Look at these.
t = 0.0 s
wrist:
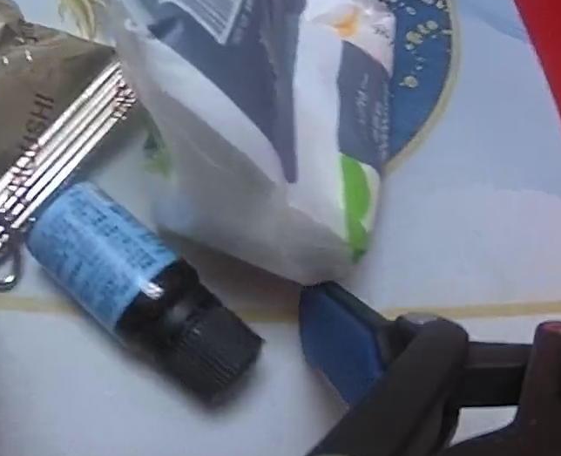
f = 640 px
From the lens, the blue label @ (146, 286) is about 14.4 centimetres away.
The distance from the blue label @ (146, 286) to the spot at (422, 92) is 13.2 centimetres.
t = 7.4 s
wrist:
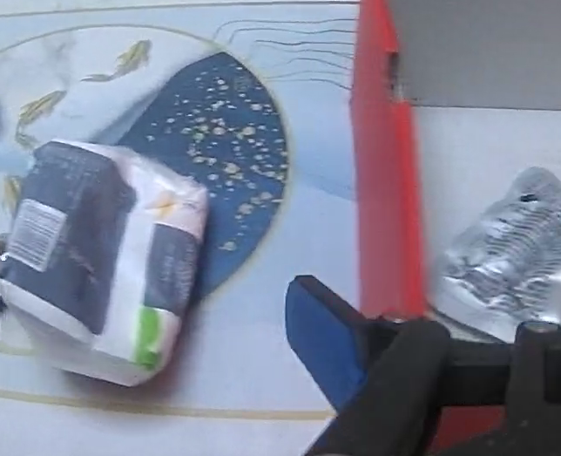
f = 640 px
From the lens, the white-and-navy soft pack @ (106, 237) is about 28.0 centimetres away.
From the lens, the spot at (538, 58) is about 34.7 centimetres away.
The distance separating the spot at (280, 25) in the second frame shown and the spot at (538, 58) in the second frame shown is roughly 17.8 centimetres.
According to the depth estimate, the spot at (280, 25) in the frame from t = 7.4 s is 42.9 centimetres from the camera.
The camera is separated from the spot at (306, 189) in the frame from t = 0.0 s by 14.3 centimetres.
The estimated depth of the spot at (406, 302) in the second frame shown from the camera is 18.9 centimetres.
